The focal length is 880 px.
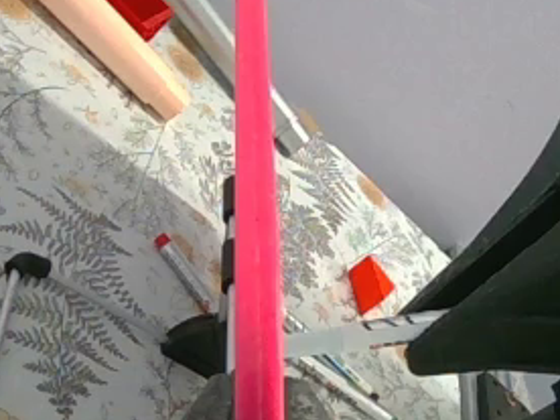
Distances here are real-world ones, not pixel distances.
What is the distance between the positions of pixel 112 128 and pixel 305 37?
0.332 m

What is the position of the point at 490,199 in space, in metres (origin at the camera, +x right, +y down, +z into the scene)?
(0.224, -0.009, 0.939)

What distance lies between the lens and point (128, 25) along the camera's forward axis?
635 mm

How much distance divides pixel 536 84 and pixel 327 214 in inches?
10.62

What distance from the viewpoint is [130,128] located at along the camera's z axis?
611 millimetres

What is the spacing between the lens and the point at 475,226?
957 mm

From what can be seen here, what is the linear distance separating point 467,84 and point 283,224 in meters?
0.295

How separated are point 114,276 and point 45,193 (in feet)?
0.202

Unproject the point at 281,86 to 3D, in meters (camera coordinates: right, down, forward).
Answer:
(0.001, -0.123, 0.899)

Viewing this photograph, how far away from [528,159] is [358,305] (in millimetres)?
318

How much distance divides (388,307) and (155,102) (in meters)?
0.261

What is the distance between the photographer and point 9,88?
53.6 centimetres

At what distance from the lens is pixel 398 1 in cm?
85.1

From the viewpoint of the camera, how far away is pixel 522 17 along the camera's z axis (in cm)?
84.7

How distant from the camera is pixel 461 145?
2.995 ft

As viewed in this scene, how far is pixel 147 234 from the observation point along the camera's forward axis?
1.780ft

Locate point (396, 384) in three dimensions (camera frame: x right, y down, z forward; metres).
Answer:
(0.089, 0.133, 0.657)

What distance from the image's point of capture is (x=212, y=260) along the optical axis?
22.97 inches
